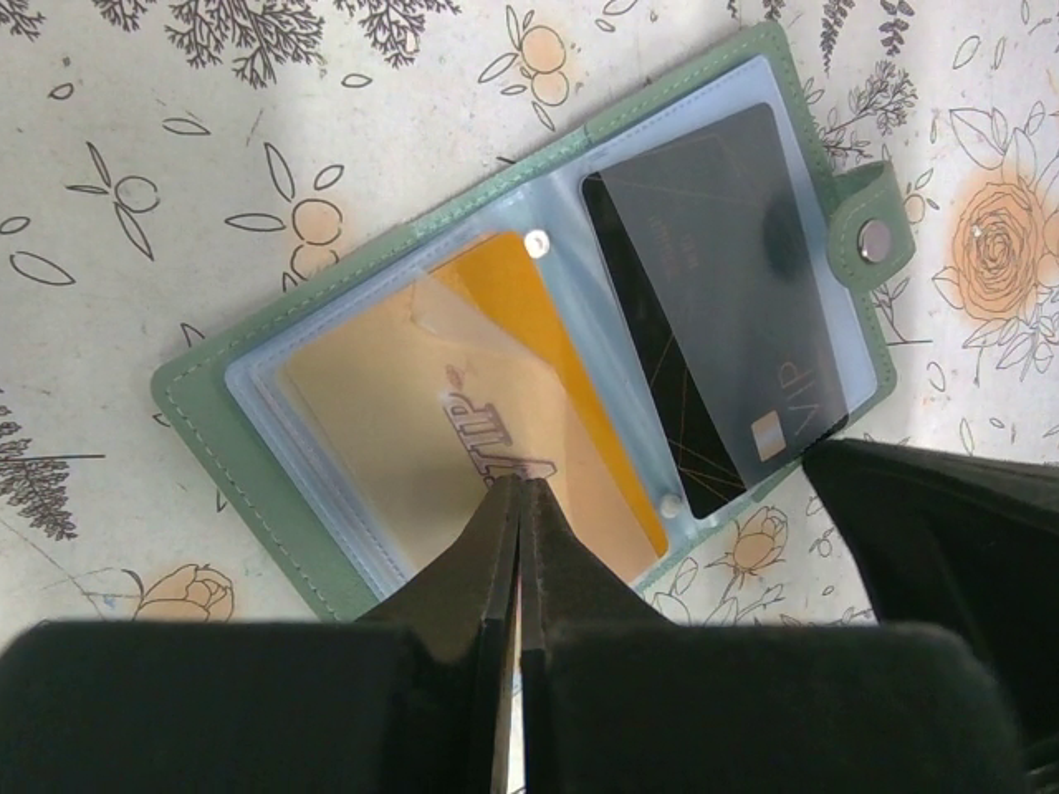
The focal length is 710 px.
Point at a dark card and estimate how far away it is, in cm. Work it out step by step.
Location: (692, 205)
Edges: (673, 140), (781, 465)
Apparent span = √((781 - 673)² + (465 - 140)²) = 342 px
Physical span ≈ 8.4 cm
Depth = focal length × physical span / apparent span = 710 × 8.4 / 342 = 17.4 cm
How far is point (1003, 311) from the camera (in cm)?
21.6
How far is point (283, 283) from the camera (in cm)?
13.8
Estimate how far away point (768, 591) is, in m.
0.196
